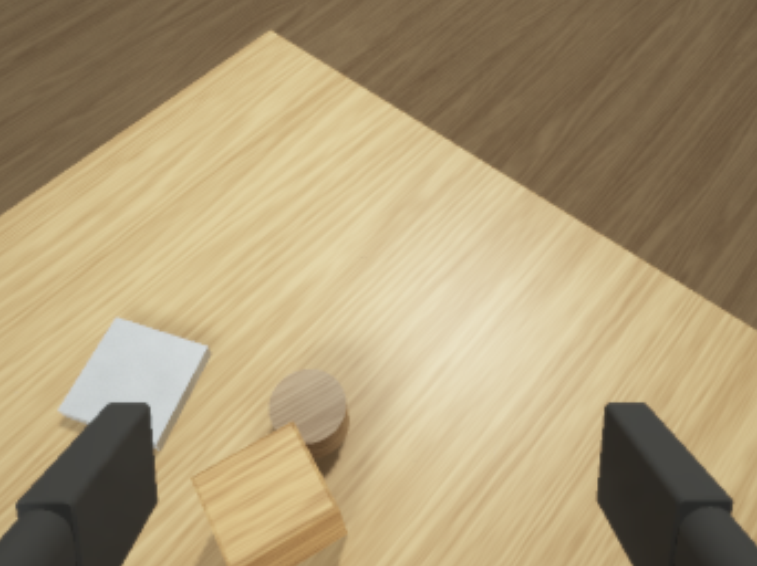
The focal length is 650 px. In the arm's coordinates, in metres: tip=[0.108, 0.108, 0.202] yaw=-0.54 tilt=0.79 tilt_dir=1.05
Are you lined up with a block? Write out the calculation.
Block: at (268, 507)
Going straight down, the gripper lands at: (386, 556)
Gap right in the picture ≈ -0.038 m
Gap up in the picture ≈ 0.009 m
Picture right, in the arm's axes = (cos(yaw), sin(yaw)) = (cos(-0.54), sin(-0.54)) = (0.858, -0.514)
Picture up, in the arm's axes = (-sin(yaw), cos(yaw)) = (0.514, 0.858)
Move = gap right × picture right + gap up × picture up = -0.038 × (0.858, -0.514) + 0.009 × (0.514, 0.858) = (-0.028, 0.027) m
Goal = tip + move = (0.108, 0.108) + (-0.028, 0.027) = (0.080, 0.135) m
Distance to move = √((-0.028)² + 0.027²) = 0.039 m
Lined up (within 0.02 m)? 0.039 ≥ 0.02, so no
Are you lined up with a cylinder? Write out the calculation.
Cylinder: at (313, 410)
Going straight down, the gripper lands at: (386, 556)
Gap right in the picture ≈ -0.029 m
Gap up in the picture ≈ 0.051 m
Picture right, in the arm's axes = (cos(yaw), sin(yaw)) = (cos(-0.54), sin(-0.54)) = (0.858, -0.514)
Picture up, in the arm's axes = (-sin(yaw), cos(yaw)) = (0.514, 0.858)
Move = gap right × picture right + gap up × picture up = -0.029 × (0.858, -0.514) + 0.051 × (0.514, 0.858) = (0.001, 0.059) m
Goal = tip + move = (0.108, 0.108) + (0.001, 0.059) = (0.109, 0.167) m
Distance to move = √(0.001² + 0.059²) = 0.059 m
Lined up (within 0.02 m)? 0.059 ≥ 0.02, so no
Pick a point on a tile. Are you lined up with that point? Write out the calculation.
Tile: at (138, 376)
Going straight down, the gripper lands at: (386, 556)
Gap right in the picture ≈ -0.107 m
Gap up in the picture ≈ 0.071 m
Picture right, in the arm's axes = (cos(yaw), sin(yaw)) = (cos(-0.54), sin(-0.54)) = (0.858, -0.514)
Picture up, in the arm's axes = (-sin(yaw), cos(yaw)) = (0.514, 0.858)
Move = gap right × picture right + gap up × picture up = -0.107 × (0.858, -0.514) + 0.071 × (0.514, 0.858) = (-0.055, 0.116) m
Goal = tip + move = (0.108, 0.108) + (-0.055, 0.116) = (0.053, 0.224) m
Distance to move = √((-0.055)² + 0.116²) = 0.128 m
Lined up (within 0.02 m)? 0.128 ≥ 0.02, so no
